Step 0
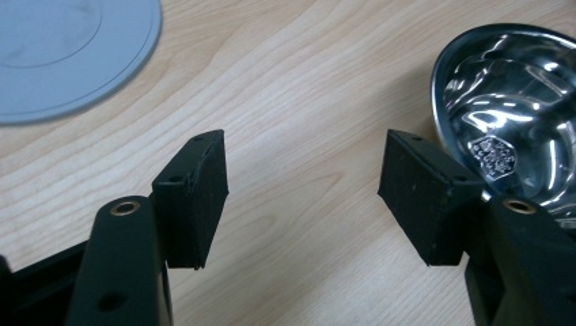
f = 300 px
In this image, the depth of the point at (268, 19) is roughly 0.226 m.
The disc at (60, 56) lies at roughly 0.192 m from the camera.
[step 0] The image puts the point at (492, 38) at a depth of 0.174 m.
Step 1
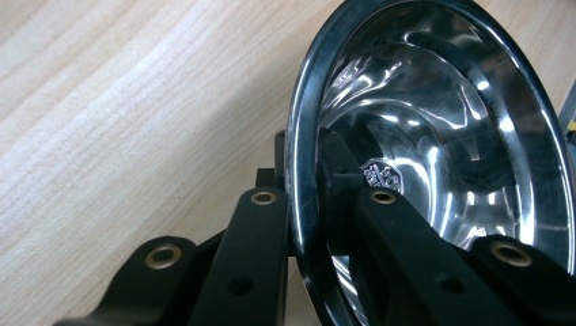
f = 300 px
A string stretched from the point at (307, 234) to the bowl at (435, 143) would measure 0.118 m.
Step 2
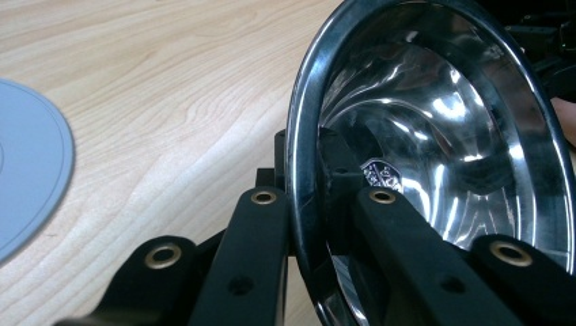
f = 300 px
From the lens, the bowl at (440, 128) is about 0.174 m away.
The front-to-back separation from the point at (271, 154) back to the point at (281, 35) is 0.070 m.
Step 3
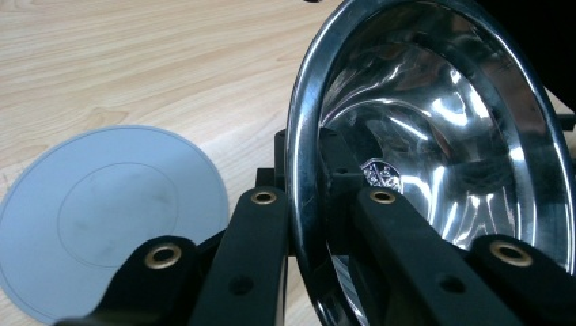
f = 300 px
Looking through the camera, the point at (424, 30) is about 0.144 m away.
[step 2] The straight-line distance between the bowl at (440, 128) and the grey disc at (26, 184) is 0.266 m.
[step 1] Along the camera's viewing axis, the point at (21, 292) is 0.106 m out.
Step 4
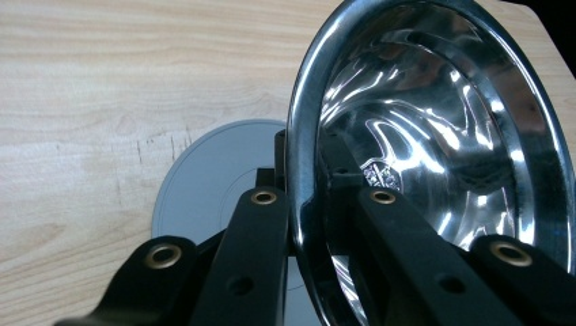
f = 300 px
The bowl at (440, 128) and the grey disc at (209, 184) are 0.144 m apart.
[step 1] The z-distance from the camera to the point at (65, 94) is 0.125 m.
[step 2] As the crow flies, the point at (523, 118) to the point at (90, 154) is 0.278 m.
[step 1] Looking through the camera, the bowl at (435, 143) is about 0.165 m away.
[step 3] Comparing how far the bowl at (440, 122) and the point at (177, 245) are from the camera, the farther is the bowl at (440, 122).
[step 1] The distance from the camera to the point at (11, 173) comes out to 0.114 m.
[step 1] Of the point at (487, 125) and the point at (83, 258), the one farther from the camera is the point at (487, 125).
